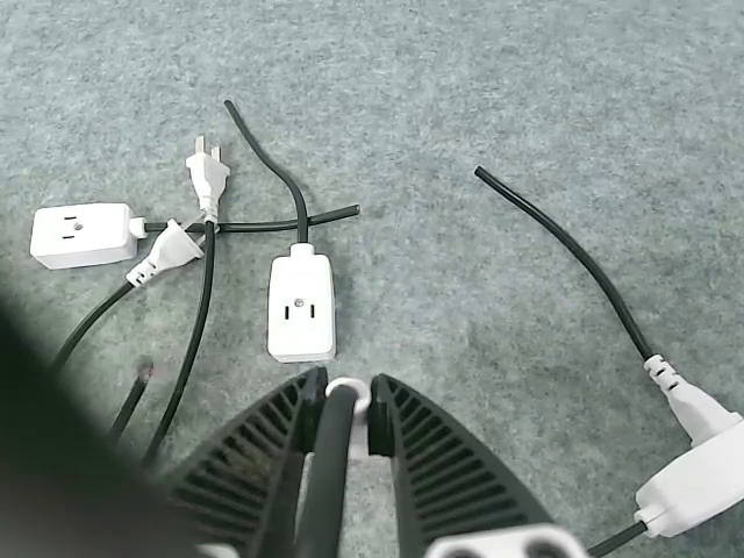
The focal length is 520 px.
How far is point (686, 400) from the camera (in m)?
0.212
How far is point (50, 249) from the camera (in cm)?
27.8
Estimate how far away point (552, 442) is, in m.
0.225
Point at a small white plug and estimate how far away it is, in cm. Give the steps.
Location: (210, 173)
Opposite edges: (193, 184), (229, 173)
Size in pixels = √((229 - 193)² + (184 - 173)²) = 38 px
Real size ≈ 2.2 cm
Distance = focal length × real size / size in pixels = 520 × 2.2 / 38 = 30.1 cm
